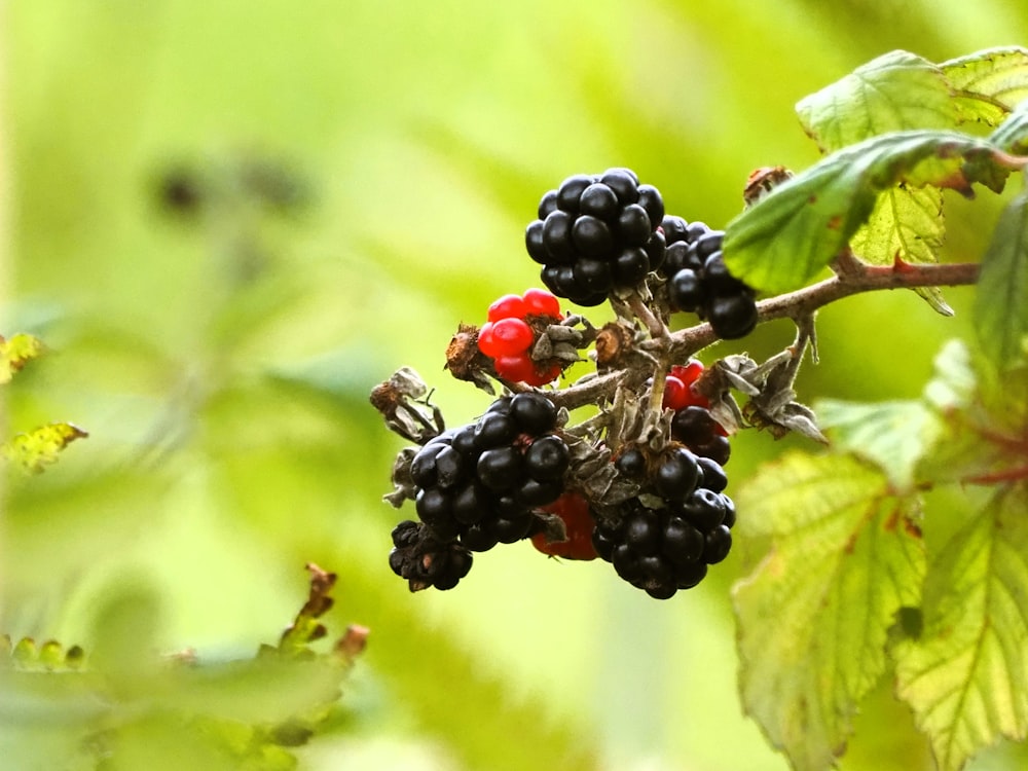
From the image, the width of the red berry cluster seen at (519, 336) is estimated at 1.3 cm.
Width-wise, the red unripe berry seen at (573, 528) comes in at 1.0 cm.
